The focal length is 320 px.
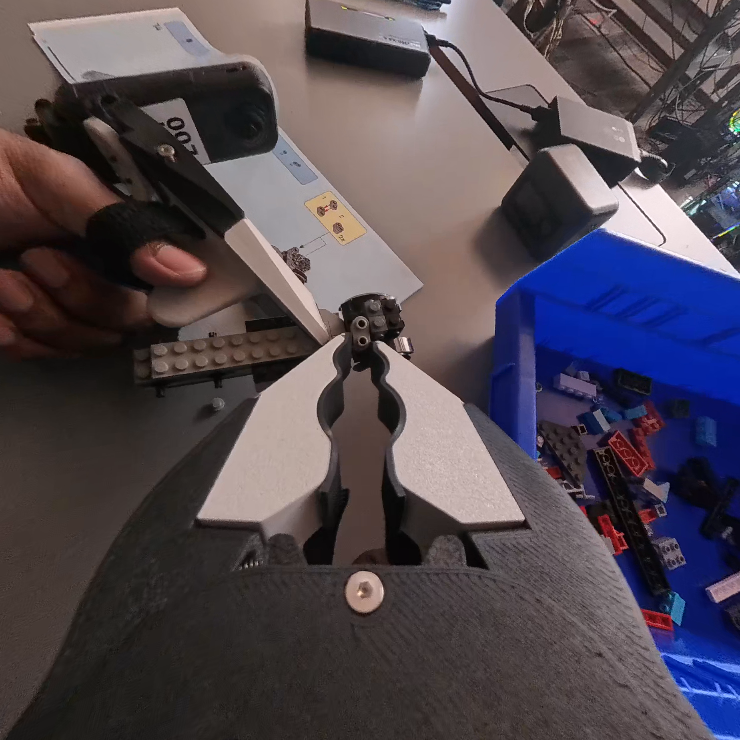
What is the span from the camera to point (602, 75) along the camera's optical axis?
2.285 meters

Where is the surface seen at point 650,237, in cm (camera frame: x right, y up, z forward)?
(31.0, 14.6, 36.2)

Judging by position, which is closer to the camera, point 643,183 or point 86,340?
point 86,340

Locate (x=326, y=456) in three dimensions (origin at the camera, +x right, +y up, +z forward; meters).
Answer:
(-0.011, -0.021, 0.078)

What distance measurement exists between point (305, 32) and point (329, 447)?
0.441 metres

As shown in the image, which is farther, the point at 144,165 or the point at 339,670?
the point at 144,165

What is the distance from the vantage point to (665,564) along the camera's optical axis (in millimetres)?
221

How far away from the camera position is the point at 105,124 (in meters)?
0.144

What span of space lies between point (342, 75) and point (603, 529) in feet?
1.525

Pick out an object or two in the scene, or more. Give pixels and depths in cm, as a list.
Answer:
- long grey plate (218, 357): 14.5 cm
- manual (272, 219): 25.3 cm
- small dark grey brick (361, 334): 14.8 cm
- table (397, 153): 31.3 cm

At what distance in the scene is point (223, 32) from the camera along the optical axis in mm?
312

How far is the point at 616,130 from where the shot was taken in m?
0.368

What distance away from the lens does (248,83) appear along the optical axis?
183 millimetres

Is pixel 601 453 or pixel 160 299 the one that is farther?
pixel 601 453

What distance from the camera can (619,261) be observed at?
19.3 cm

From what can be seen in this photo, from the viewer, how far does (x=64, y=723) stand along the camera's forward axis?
0.039m

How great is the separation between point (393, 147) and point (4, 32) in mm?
324

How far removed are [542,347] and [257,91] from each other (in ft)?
0.878
